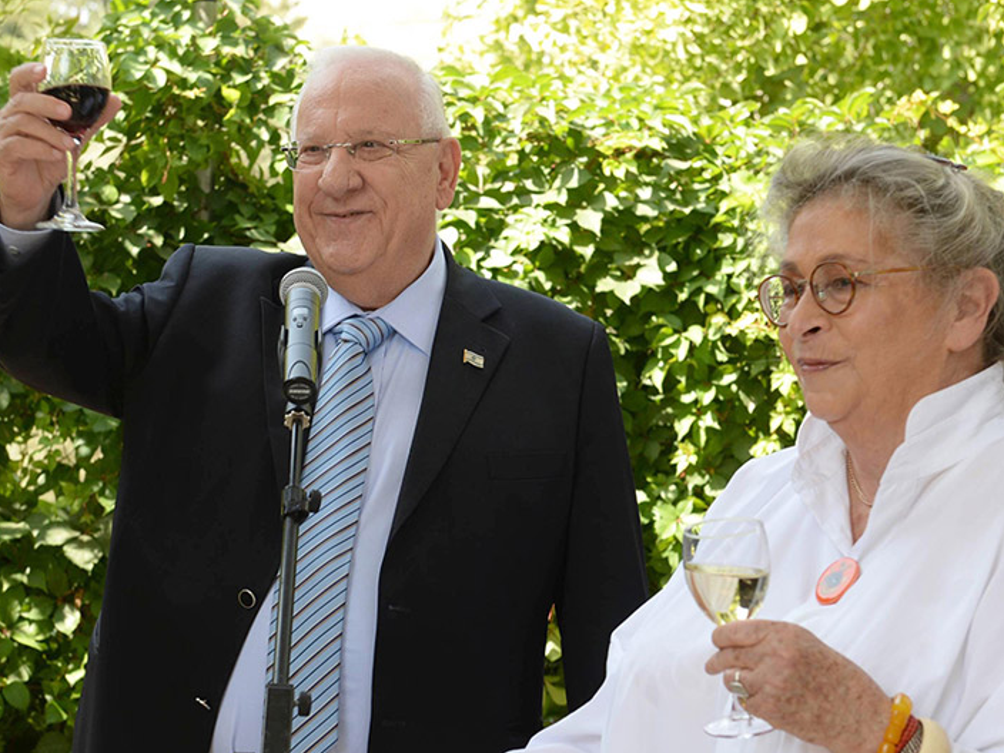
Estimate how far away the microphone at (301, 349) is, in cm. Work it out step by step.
Edges: (305, 266), (291, 405)
Physical span parallel to the image plane ≈ 21.4 cm
Span in the image = √((305 − 291)² + (405 − 266)²) = 140 px
Focal length ≈ 1490 px
Distance from the camera = focal length × physical span ÷ span in the image = 1490 × 21.4 ÷ 140 = 227.8 cm
